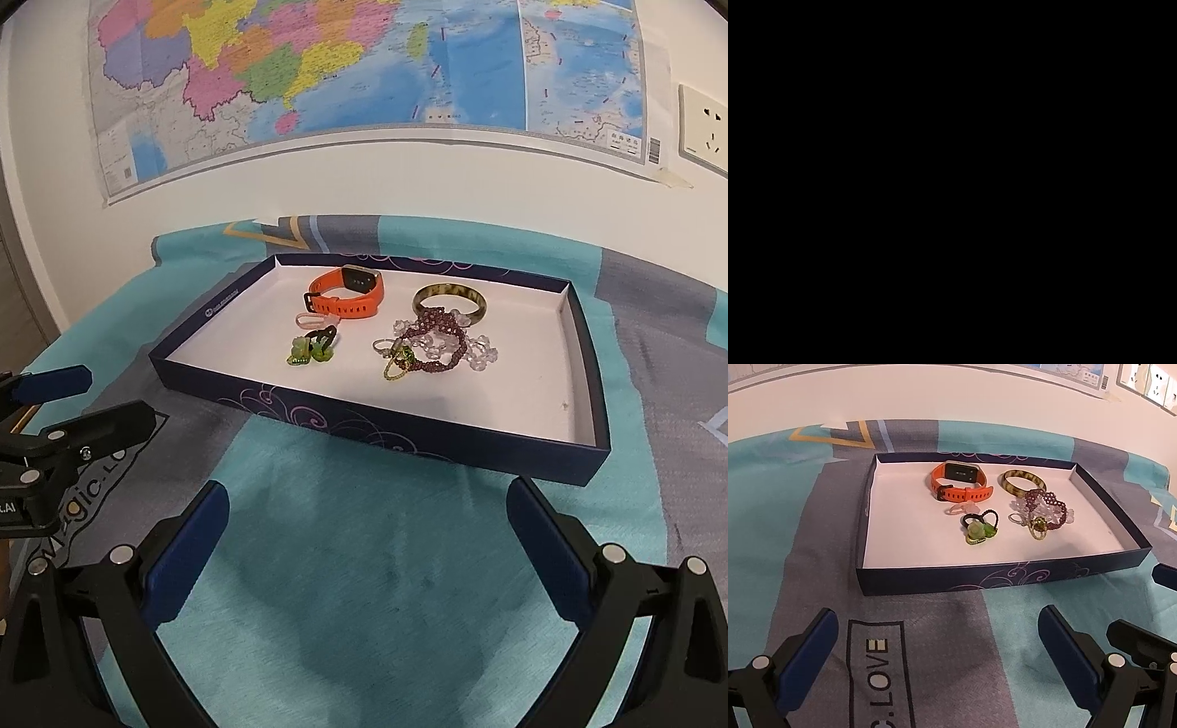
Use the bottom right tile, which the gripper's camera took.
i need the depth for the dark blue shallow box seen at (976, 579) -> approx. 18.4 cm
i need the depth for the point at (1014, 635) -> approx. 17.0 cm
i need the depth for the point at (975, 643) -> approx. 16.3 cm
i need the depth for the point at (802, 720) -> approx. 10.3 cm
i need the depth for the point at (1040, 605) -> approx. 19.1 cm
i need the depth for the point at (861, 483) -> approx. 28.2 cm
